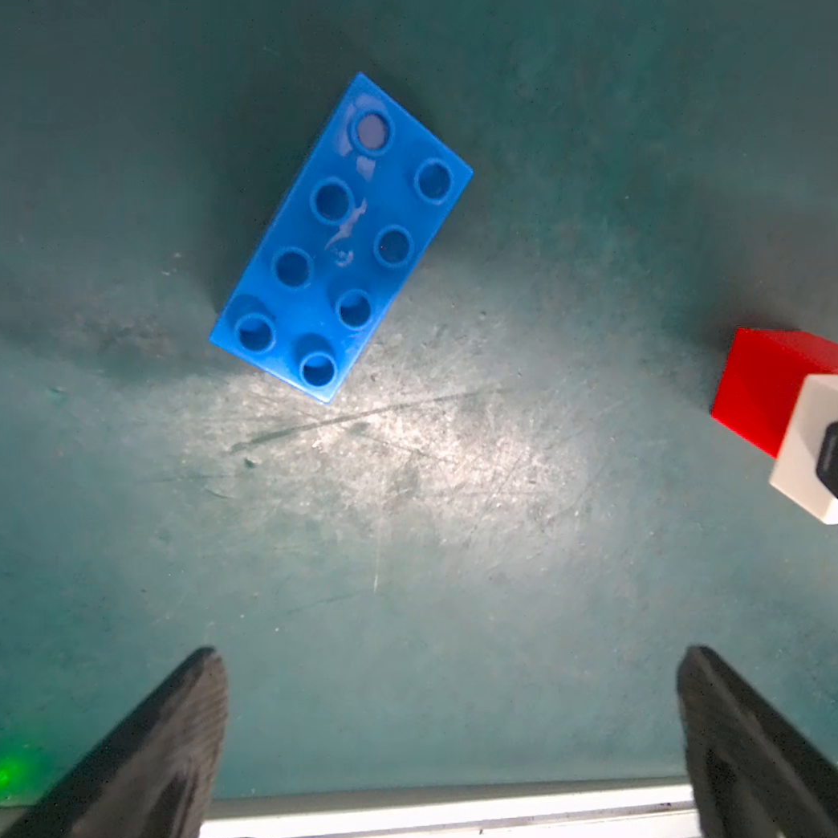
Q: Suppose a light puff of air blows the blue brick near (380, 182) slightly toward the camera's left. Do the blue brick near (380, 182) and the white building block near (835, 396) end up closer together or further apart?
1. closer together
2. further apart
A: 2
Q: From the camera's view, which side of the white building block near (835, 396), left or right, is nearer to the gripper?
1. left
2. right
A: 1
